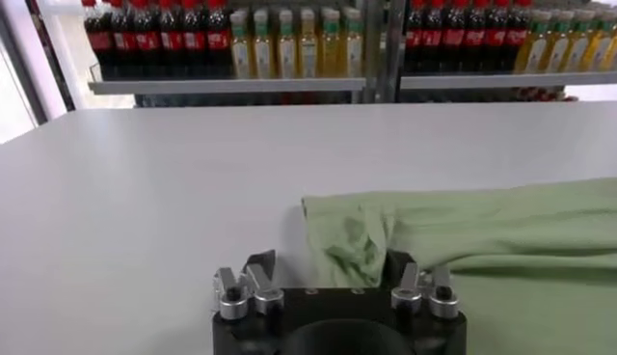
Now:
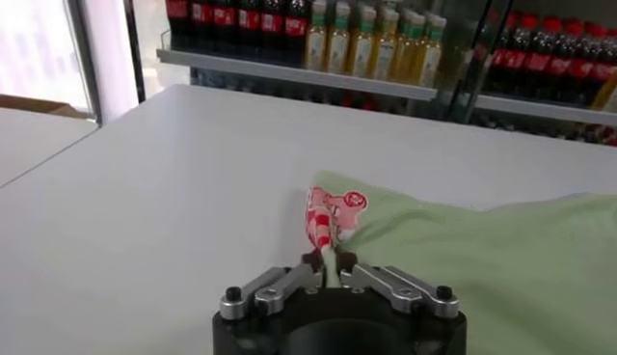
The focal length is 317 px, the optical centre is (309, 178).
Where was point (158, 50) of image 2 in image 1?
[90, 83]
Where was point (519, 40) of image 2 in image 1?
[432, 19]
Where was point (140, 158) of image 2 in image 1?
[11, 181]
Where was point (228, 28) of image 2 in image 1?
[154, 52]
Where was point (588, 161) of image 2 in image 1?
[467, 118]
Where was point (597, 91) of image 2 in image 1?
[515, 56]
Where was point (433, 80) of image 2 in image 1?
[360, 70]
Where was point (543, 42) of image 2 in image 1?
[455, 18]
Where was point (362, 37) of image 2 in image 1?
[284, 39]
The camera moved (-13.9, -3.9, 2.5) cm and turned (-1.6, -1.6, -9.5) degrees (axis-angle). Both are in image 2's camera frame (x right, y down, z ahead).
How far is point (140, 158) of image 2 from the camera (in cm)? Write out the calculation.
Same point in image 1: (11, 181)
Lens distortion: small
With the camera's turn undone = (11, 181) rotated by (1.6, 1.6, 9.5) degrees = (31, 125)
Shift in x = 31 - 140 = -109 px
Pixels from centre = 31 - 309 = -278 px
Depth = (focal length · move right - pixels from centre · move ahead) / shift = (317 · (-13.9) - (-278) · 2.5) / (-109) = (-4406.3 - (-695)) / (-109) = -3711.3 / (-109) = 34.0 cm
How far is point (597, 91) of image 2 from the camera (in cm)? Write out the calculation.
Same point in image 1: (515, 56)
Lens distortion: small
With the camera's turn undone = (515, 56) rotated by (1.6, 1.6, 9.5) degrees = (549, 81)
Shift in x = 549 - 597 = -48 px
Pixels from centre = 549 - 309 = 240 px
Depth = (focal length · move right - pixels from centre · move ahead) / shift = (317 · (-13.9) - 240 · 2.5) / (-48) = (-4406.3 - 600) / (-48) = -5006.3 / (-48) = 104.3 cm
